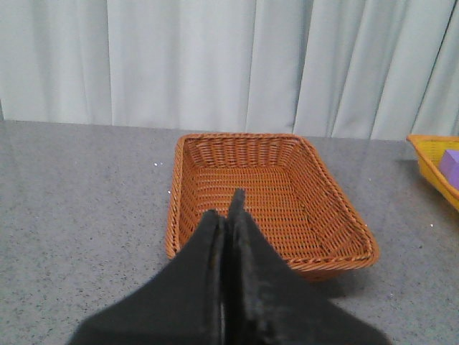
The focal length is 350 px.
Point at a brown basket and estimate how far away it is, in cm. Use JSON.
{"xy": [300, 208], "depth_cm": 55.6}
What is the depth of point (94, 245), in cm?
47.7
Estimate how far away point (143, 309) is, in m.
0.06
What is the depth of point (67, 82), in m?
0.78
